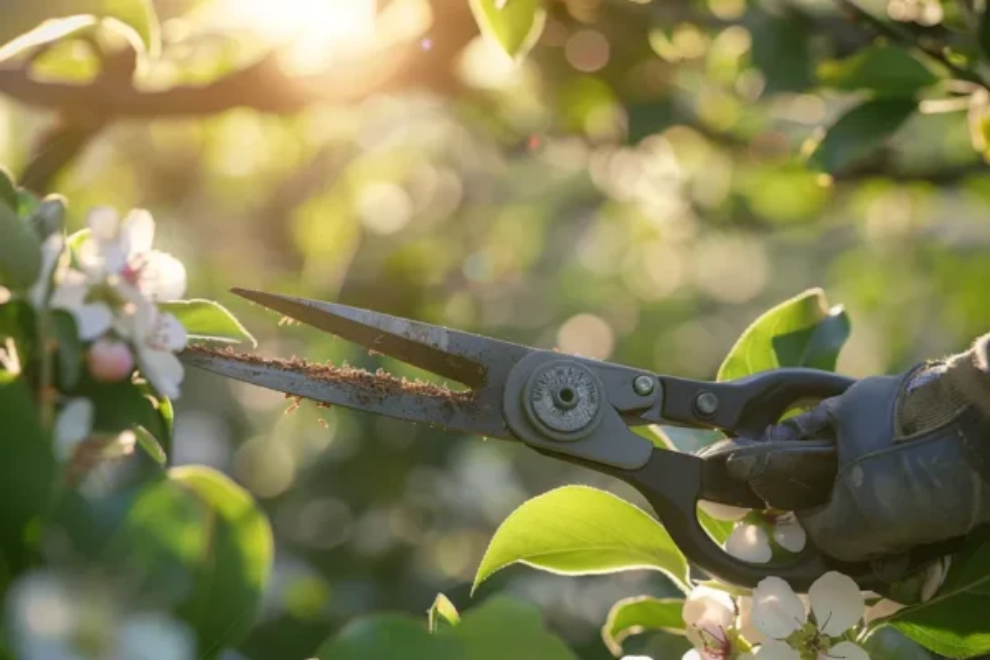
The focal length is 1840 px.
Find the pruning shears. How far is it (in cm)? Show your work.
Location: (563, 414)
Opposite edges: (187, 348), (919, 560)
Size in pixels = √((919 - 187)² + (560 - 348)²) = 762 px
Actual size ≈ 24.6 cm
Distance = focal length × actual size / size in pixels = 1840 × 24.6 / 762 = 59.4 cm
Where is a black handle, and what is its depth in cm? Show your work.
Location: (702, 548)
Opposite edges: (612, 472), (876, 588)
Size in pixels = √((876 - 612)² + (588 - 472)²) = 288 px
Actual size ≈ 9.2 cm
Distance = focal length × actual size / size in pixels = 1840 × 9.2 / 288 = 58.8 cm
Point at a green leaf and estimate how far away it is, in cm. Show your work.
Location: (583, 537)
Opposite edges: (492, 537), (672, 540)
Size in pixels = √((672 - 492)² + (540 - 537)²) = 180 px
Actual size ≈ 5.7 cm
Distance = focal length × actual size / size in pixels = 1840 × 5.7 / 180 = 58.3 cm
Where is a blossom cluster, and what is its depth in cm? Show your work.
Location: (113, 312)
Opposite edges: (113, 210), (113, 444)
Size in pixels = 444 - 210 = 234 px
Actual size ≈ 6.3 cm
Distance = focal length × actual size / size in pixels = 1840 × 6.3 / 234 = 49.5 cm
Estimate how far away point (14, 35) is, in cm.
57.9
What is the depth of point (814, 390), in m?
0.610
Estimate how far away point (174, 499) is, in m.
0.429
